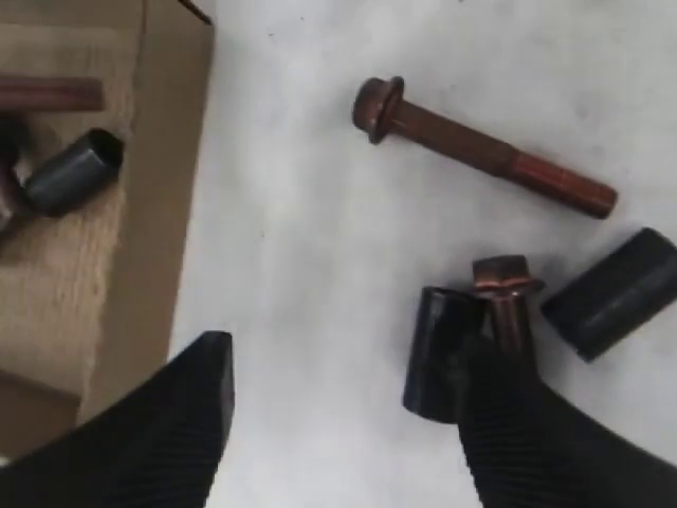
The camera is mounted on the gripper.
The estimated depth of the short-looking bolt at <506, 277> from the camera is 5 inches.
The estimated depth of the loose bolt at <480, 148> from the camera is 6 inches.
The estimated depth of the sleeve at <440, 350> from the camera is 6 inches.
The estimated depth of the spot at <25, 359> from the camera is 8 inches.
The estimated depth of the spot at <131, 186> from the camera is 6 inches.
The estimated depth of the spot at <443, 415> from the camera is 6 inches.
